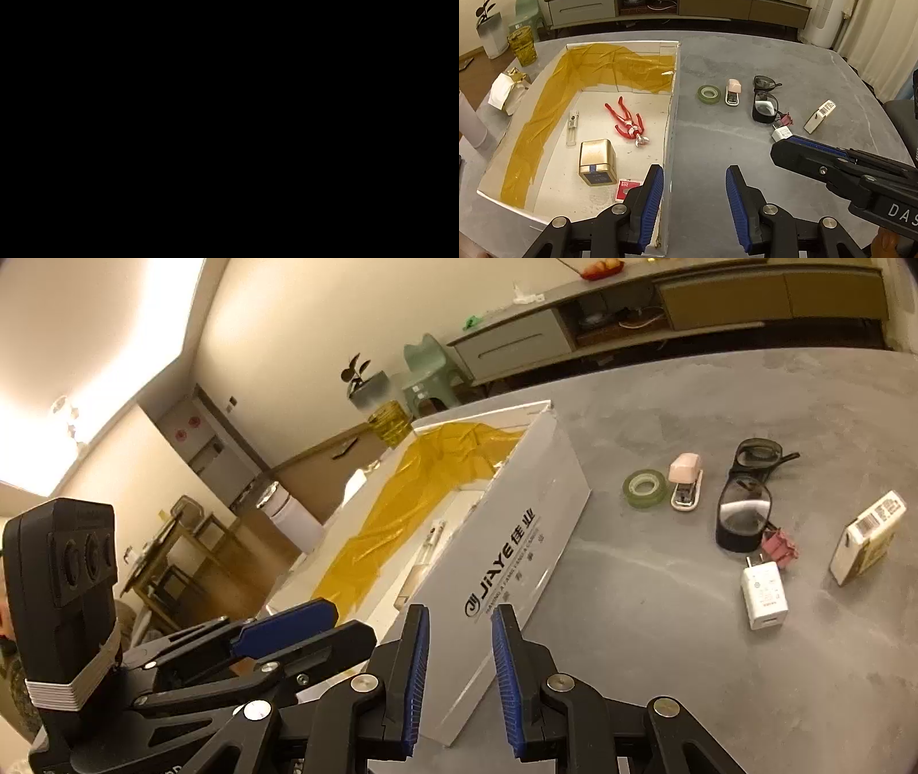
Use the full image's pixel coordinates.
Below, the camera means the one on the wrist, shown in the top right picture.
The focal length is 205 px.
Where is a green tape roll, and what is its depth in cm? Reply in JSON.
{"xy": [709, 94], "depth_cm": 42.4}
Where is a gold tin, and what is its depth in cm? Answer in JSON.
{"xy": [596, 161], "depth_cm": 25.0}
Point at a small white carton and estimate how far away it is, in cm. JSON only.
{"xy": [820, 116], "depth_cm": 34.0}
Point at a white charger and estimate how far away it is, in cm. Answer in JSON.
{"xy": [781, 133], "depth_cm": 34.4}
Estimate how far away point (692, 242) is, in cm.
23.4
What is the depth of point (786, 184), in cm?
29.9
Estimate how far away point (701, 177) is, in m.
0.302
